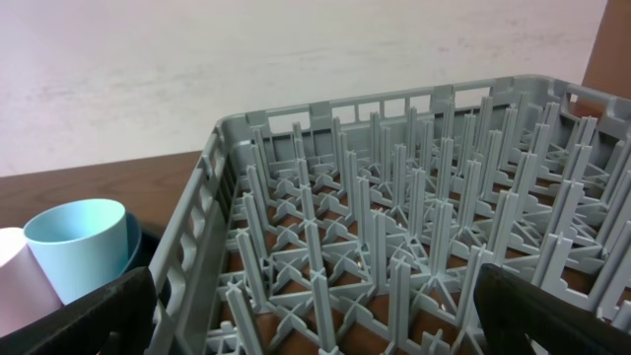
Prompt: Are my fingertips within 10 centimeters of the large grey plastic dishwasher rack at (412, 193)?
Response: no

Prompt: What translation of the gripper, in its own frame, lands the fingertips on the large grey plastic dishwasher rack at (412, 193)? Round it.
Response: right: 0.10 meters; down: 0.08 meters; forward: 0.21 meters

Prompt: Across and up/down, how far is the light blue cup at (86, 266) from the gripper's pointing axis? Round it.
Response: left: 0.19 meters; down: 0.11 meters

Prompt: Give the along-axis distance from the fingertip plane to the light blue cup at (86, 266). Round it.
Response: approximately 0.14 meters

